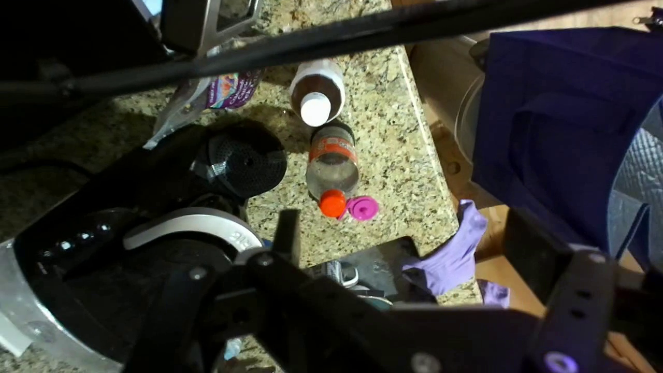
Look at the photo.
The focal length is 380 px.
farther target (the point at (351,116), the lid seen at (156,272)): the point at (351,116)
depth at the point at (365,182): 26.6 inches
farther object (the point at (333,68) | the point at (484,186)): the point at (484,186)
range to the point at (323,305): 3.5 inches
